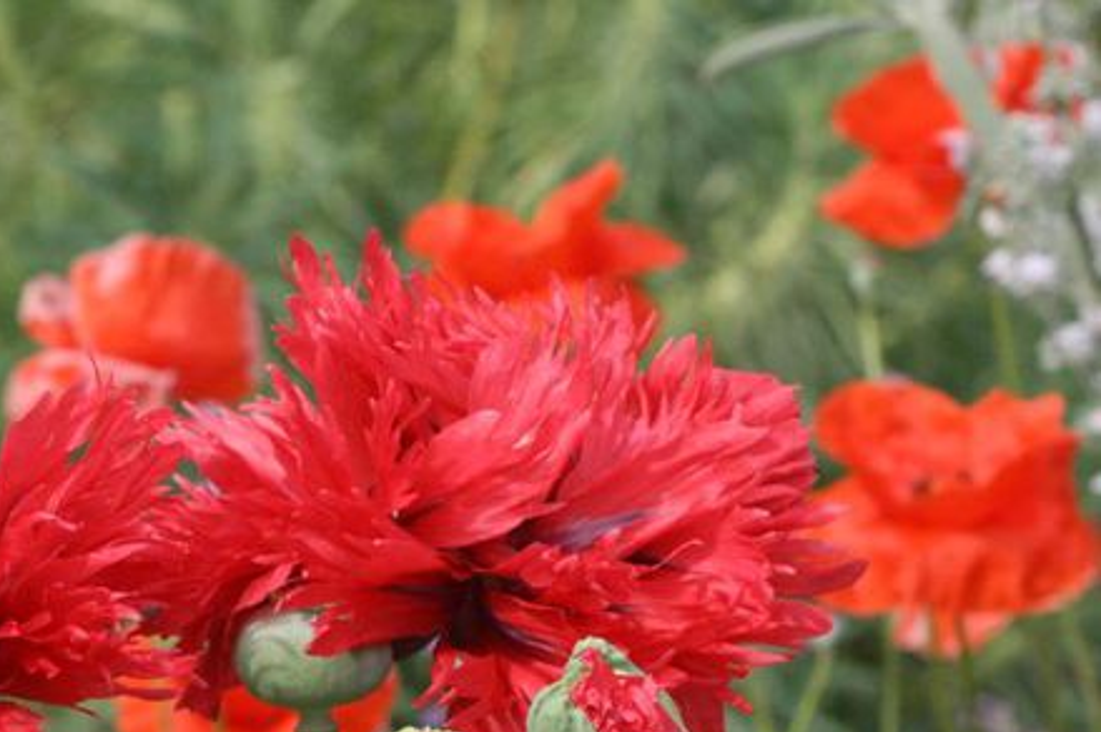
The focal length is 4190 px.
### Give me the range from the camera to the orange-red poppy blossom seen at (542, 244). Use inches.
~43.8 in.

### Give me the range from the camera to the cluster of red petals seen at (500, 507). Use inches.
~24.5 in.

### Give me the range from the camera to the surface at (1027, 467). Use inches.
~40.7 in.

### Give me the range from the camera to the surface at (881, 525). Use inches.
~40.8 in.

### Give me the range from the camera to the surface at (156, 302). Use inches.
~42.7 in.

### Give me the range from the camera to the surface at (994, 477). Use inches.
~40.3 in.

